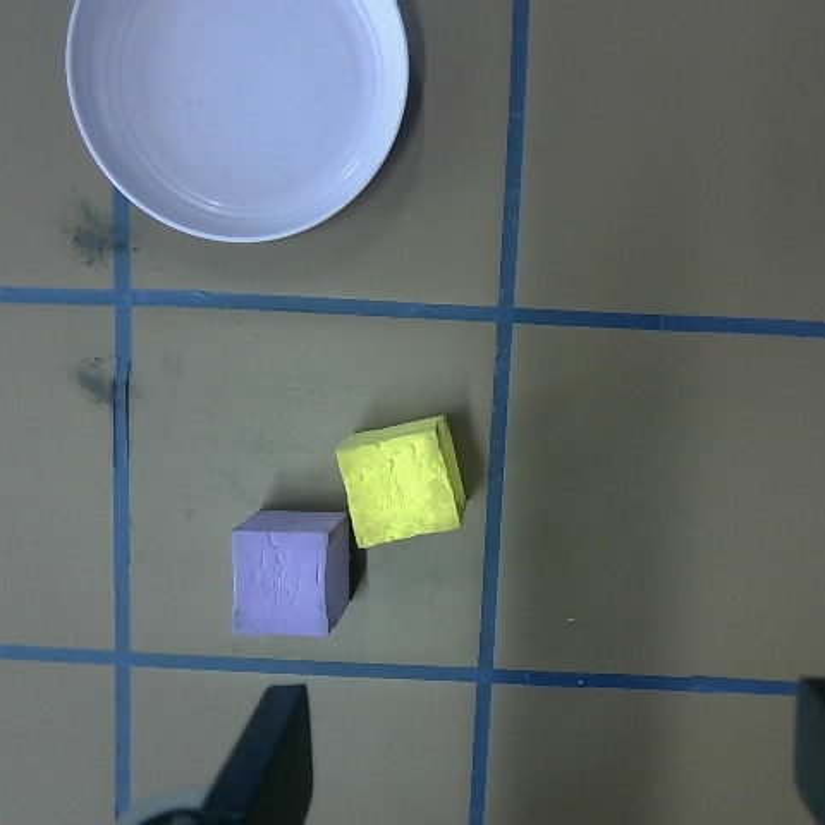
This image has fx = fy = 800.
the purple block aperture needed	69 mm
